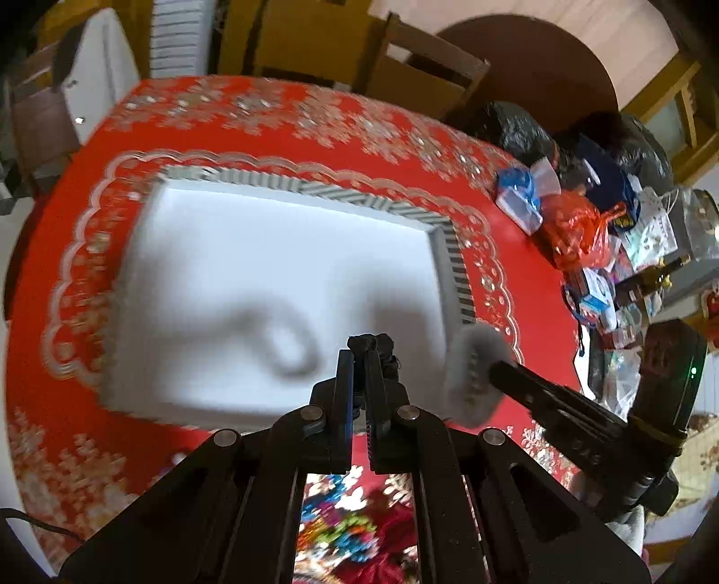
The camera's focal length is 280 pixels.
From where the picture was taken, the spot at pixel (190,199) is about 0.238 m away.
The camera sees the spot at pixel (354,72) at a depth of 0.675 m.
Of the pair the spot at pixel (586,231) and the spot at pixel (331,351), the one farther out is the spot at pixel (586,231).
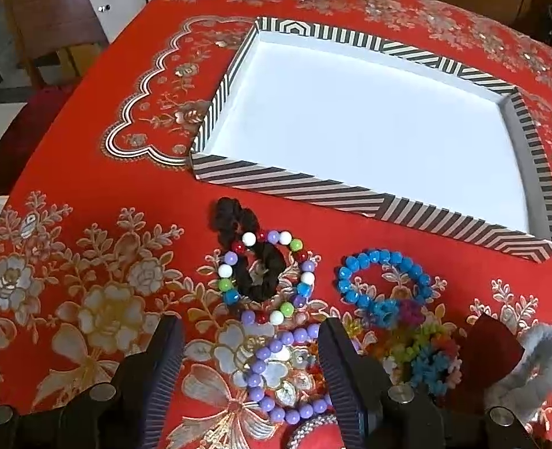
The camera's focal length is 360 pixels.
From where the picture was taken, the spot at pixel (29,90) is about 1.488 m away.
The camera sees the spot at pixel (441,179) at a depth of 0.303 m.
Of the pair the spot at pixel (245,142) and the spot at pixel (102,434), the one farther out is the spot at pixel (245,142).
